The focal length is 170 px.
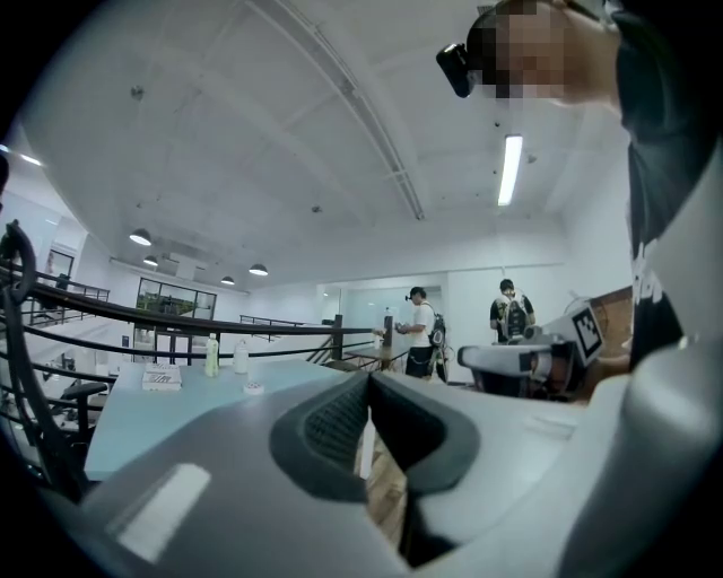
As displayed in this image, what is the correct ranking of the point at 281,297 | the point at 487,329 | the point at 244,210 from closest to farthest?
the point at 487,329
the point at 244,210
the point at 281,297

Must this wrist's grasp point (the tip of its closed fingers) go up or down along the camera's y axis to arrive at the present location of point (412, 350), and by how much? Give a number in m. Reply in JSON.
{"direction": "down", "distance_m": 0.794}

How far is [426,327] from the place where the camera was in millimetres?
2154

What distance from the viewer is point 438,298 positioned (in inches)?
200.02

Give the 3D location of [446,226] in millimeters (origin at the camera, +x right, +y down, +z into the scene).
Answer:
(1792, -1383, 3500)

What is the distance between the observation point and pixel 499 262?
9.347ft

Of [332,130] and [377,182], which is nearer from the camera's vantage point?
[332,130]

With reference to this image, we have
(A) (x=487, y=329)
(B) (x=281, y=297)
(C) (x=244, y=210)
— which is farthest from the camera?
(B) (x=281, y=297)

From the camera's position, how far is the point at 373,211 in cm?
400.3

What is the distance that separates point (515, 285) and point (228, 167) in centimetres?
596.4

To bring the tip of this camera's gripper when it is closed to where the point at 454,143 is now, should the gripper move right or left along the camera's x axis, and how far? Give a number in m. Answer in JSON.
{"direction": "right", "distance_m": 1.311}

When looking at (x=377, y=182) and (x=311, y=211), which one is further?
(x=311, y=211)

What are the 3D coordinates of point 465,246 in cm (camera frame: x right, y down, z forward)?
(208.3, -86.9, 324.4)

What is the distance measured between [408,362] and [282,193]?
4.058 m

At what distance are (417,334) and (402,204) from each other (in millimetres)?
2949

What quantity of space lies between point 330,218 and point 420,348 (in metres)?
3.747

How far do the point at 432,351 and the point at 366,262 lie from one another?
9.152 feet

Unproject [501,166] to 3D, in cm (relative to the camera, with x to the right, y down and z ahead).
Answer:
(222.0, -201.5, 202.3)

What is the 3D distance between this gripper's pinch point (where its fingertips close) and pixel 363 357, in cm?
215.3

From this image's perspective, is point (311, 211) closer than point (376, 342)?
No

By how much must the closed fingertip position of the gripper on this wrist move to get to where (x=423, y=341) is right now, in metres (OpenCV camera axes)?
(0.738, 0.658, 2.035)

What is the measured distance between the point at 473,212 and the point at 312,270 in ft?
15.068

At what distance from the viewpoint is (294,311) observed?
17.699 ft

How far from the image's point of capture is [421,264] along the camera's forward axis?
3.652 m

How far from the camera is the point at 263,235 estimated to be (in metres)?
4.806

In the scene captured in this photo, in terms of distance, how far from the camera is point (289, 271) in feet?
18.386

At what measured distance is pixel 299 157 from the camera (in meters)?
2.317
